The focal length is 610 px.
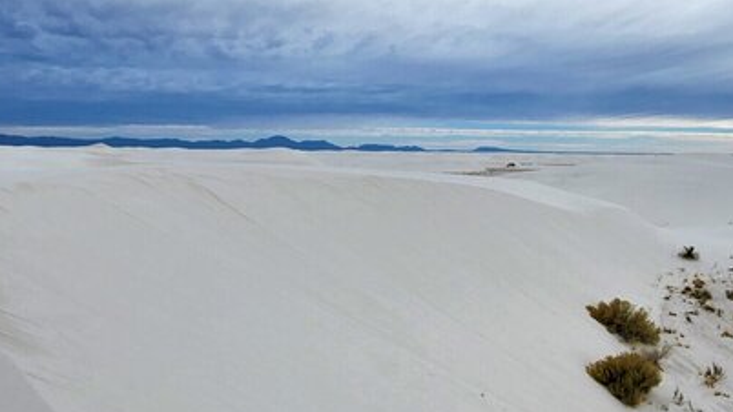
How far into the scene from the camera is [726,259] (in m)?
15.5

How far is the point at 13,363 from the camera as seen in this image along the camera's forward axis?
376cm

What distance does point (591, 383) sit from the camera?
7251mm

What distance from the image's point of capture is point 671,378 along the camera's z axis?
25.4 ft

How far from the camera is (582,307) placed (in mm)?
10938

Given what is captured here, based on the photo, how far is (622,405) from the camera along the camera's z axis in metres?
6.85

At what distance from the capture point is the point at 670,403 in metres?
6.95

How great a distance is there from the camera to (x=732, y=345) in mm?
9081

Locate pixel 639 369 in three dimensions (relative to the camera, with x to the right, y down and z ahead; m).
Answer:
(3.59, 2.11, 7.19)

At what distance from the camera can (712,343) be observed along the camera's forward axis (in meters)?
9.21

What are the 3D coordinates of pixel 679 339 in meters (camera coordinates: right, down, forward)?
(5.43, 2.29, 9.39)
